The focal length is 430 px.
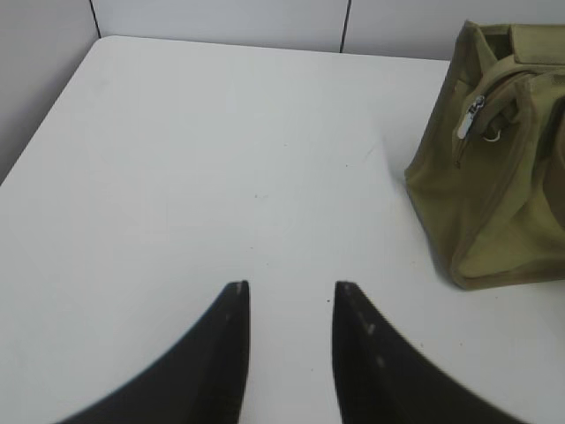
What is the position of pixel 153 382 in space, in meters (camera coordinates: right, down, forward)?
(-0.021, 0.030, 0.072)

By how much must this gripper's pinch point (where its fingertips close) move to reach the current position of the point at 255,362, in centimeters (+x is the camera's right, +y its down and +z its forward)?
(-2.4, 10.2, 23.2)

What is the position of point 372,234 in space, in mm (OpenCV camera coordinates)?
(92, 38, 447)

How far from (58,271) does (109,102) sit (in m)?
0.258

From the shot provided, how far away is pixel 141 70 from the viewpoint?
624 millimetres

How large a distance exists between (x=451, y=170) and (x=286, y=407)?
266 millimetres

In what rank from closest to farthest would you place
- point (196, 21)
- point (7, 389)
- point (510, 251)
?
point (7, 389) → point (510, 251) → point (196, 21)

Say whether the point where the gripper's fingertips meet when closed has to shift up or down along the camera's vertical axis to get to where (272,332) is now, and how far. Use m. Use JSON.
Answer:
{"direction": "down", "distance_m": 0.083}

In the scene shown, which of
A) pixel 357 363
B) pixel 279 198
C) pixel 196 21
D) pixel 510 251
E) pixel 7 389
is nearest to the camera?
pixel 357 363

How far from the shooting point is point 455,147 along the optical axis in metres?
0.402

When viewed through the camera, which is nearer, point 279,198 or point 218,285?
point 218,285

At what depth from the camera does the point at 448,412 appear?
0.208 ft

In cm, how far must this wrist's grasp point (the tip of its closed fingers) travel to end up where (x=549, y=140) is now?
28.7

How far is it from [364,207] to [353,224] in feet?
0.095

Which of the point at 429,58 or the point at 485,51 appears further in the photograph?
the point at 429,58

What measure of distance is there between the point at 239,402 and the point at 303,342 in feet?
0.901

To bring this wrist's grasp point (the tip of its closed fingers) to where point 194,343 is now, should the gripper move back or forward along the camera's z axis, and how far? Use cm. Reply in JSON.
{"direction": "back", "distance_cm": 3.5}

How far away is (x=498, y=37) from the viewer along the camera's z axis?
0.343 metres

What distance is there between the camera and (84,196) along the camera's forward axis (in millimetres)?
461

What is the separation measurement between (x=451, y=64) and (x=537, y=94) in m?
0.095

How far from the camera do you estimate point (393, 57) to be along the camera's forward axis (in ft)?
2.234

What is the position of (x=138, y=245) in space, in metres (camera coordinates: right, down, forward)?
(-0.140, 0.046, 0.422)

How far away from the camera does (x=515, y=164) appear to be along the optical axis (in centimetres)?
32.7

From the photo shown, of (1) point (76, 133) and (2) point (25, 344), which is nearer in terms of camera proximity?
(2) point (25, 344)

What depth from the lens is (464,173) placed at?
41.2 cm

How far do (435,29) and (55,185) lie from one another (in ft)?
1.924

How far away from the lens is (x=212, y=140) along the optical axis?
53.1cm
